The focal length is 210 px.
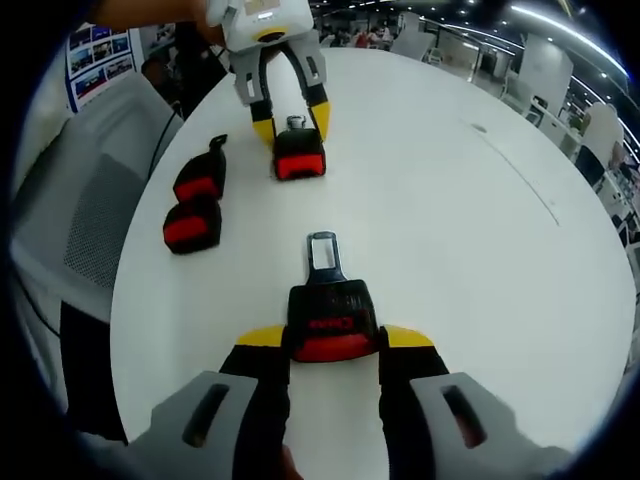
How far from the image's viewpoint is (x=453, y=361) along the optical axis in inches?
4.38

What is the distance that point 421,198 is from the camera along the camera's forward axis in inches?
8.02

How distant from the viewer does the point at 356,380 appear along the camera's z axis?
0.110m

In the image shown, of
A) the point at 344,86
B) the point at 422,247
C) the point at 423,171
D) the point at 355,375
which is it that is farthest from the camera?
the point at 344,86

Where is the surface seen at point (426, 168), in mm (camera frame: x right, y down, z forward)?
(128, -89, 232)

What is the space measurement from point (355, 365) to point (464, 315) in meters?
0.093

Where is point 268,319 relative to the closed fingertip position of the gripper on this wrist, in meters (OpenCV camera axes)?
(-0.042, -0.008, 0.008)

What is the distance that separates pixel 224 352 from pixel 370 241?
140 mm

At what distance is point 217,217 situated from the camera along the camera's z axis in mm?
162

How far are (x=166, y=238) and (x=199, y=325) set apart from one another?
77 millimetres

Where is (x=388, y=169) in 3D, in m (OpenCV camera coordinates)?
(0.075, -0.082, 0.229)

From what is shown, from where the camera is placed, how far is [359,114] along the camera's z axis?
297 mm

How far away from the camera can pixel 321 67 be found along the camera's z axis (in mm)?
166

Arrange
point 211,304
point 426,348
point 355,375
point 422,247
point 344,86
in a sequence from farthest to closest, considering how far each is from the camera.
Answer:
point 344,86
point 422,247
point 211,304
point 355,375
point 426,348

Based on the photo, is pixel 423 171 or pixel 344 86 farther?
pixel 344 86

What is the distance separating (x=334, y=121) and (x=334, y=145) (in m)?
0.064

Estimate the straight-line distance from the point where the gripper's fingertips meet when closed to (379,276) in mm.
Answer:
58

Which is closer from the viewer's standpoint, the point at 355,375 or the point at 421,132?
the point at 355,375

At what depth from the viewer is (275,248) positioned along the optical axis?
0.167 metres

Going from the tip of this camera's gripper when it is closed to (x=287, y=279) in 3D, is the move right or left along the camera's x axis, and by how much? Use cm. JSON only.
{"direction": "left", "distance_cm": 3.1}

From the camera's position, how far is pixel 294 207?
193mm

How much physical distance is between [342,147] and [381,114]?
12.7 cm

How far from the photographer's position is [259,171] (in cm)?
22.7

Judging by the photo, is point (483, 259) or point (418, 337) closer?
point (418, 337)

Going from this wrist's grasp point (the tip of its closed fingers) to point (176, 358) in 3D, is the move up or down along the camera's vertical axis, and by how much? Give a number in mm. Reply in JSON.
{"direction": "down", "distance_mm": 26}

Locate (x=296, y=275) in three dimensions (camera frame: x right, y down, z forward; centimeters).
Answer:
(-2.0, 2.6, 15.3)

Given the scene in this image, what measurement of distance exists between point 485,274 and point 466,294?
35 millimetres
